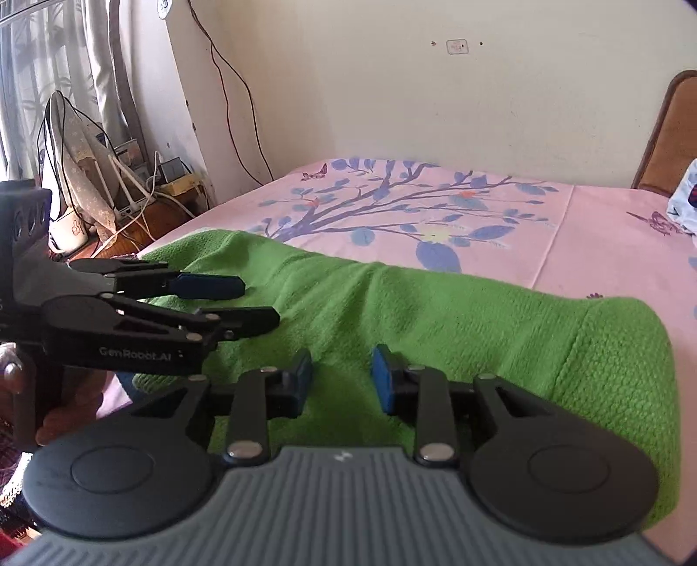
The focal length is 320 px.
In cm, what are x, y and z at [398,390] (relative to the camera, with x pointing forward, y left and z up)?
(9.3, -1.7, -3.2)

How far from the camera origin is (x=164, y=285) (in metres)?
0.171

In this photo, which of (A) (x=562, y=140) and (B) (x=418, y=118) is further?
(B) (x=418, y=118)

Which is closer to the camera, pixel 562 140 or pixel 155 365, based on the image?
pixel 155 365

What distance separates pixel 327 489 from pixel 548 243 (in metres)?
0.329

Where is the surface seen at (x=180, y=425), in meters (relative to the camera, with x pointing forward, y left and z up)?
(0.061, 0.036, -0.032)

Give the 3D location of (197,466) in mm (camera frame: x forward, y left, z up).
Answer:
(49, 27, -34)

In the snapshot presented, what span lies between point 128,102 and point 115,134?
112 mm

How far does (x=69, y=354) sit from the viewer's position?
0.087 metres

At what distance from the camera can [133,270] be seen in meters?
0.159

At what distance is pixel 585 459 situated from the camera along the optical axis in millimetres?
44

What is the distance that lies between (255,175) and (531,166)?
2.004ft

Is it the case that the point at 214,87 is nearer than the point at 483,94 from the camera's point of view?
No

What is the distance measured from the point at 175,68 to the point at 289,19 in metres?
0.261

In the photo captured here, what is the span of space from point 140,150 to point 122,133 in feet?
0.463

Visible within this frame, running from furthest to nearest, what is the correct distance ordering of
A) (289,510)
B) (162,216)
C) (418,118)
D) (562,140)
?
(162,216) → (418,118) → (562,140) → (289,510)

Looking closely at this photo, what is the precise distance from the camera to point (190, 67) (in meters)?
0.525

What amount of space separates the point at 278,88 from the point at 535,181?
552mm

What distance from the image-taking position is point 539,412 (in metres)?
0.066

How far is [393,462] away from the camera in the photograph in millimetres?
54

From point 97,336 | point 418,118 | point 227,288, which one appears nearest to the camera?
point 97,336

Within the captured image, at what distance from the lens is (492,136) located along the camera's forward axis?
1.415 ft

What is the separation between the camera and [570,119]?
0.332 meters
